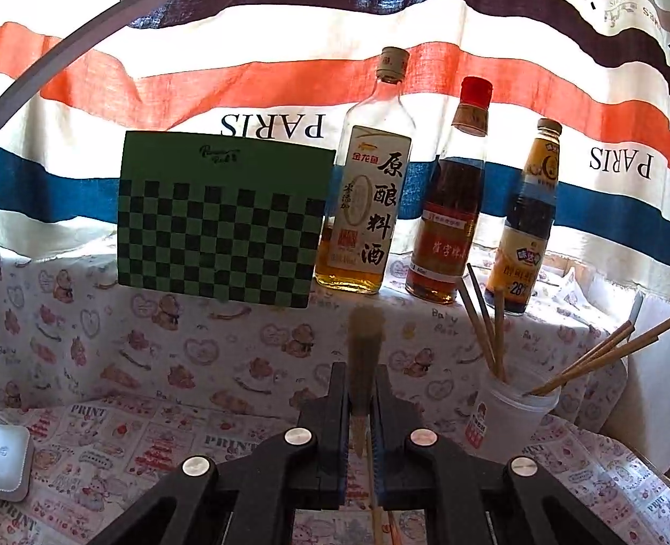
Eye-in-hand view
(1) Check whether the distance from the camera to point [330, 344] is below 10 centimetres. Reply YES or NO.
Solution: NO.
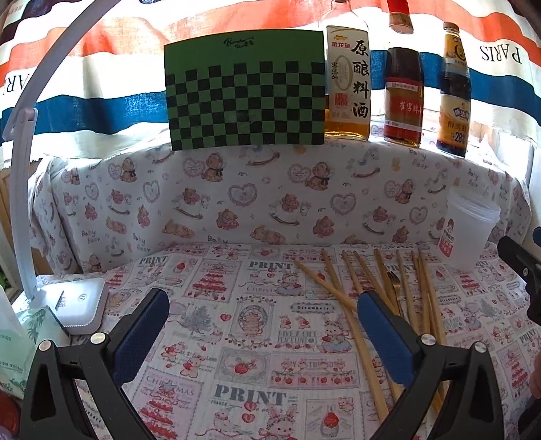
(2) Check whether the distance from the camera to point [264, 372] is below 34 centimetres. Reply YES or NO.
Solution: YES.
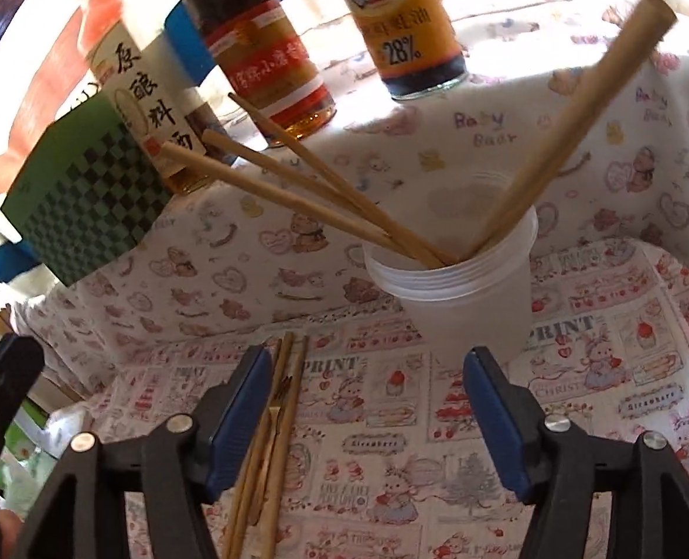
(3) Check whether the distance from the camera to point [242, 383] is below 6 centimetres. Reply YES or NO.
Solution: NO.
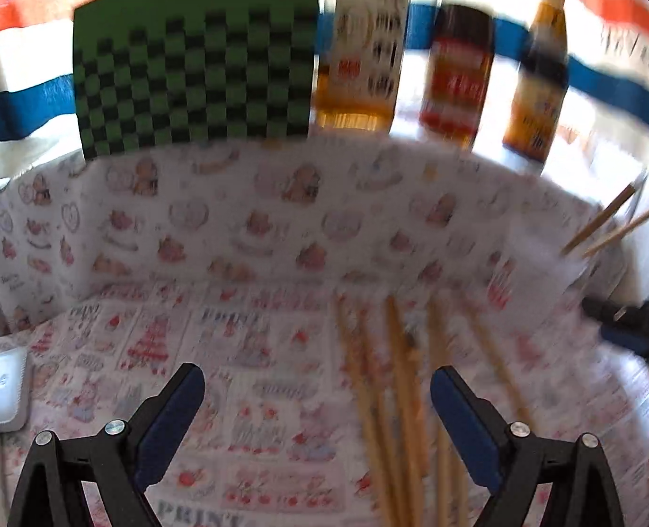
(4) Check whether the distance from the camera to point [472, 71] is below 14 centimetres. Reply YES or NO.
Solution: NO.
